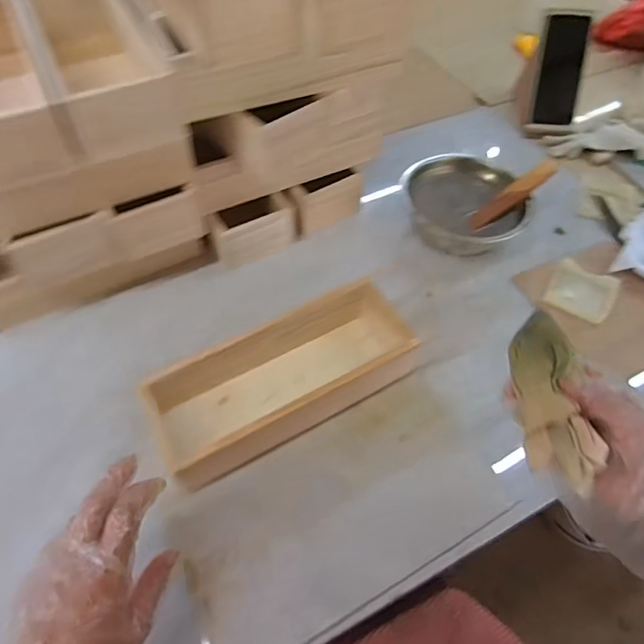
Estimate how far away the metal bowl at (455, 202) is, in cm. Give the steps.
Edges: (407, 198), (532, 199)
Real span parallel to the image plane ≈ 17.2 cm
Span in pixels = √((532 − 407)² + (199 − 198)²) = 125 px
Focal length ≈ 480 px
Distance = focal length × real span ÷ span in pixels = 480 × 17.2 ÷ 125 = 66.0 cm
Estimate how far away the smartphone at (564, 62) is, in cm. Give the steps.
Edges: (569, 13), (550, 125)
Real span parallel to the image plane ≈ 18.8 cm
Span in pixels = √((569 − 550)² + (125 − 13)²) = 114 px
Distance = focal length × real span ÷ span in pixels = 480 × 18.8 ÷ 114 = 79.2 cm
